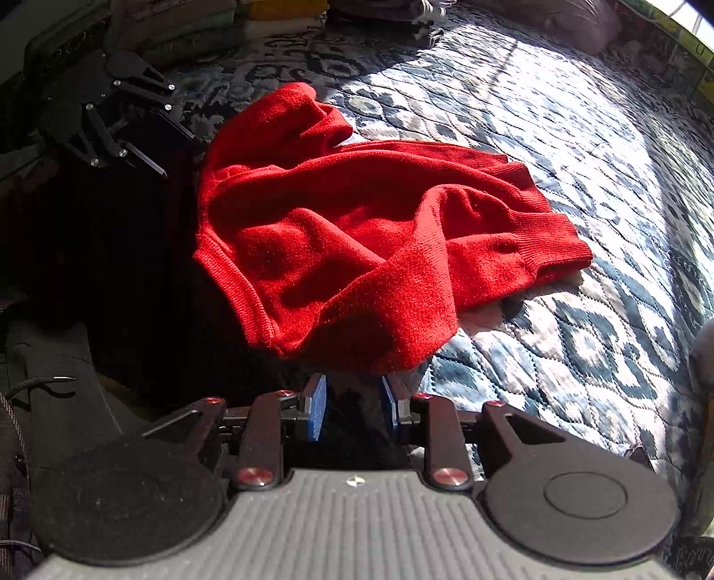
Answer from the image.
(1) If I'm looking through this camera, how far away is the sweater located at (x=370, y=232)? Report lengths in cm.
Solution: It's about 30.2 cm away.
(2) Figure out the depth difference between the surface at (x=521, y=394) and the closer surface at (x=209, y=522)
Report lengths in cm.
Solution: It's 19.7 cm farther away.
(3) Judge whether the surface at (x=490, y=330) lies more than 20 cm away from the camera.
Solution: Yes
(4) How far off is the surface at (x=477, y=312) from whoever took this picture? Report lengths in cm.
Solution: The camera is 27.2 cm from the surface at (x=477, y=312).
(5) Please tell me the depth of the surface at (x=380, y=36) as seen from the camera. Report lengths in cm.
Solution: Somewhere near 55.2 cm.
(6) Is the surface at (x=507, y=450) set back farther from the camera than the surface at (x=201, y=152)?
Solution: No
